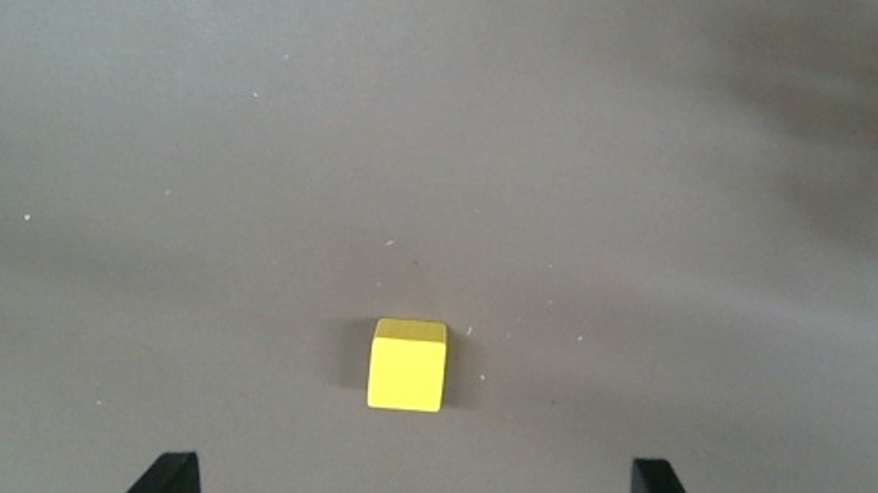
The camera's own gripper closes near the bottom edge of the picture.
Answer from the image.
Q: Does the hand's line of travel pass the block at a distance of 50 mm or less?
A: Nope.
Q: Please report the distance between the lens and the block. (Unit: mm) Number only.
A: 495
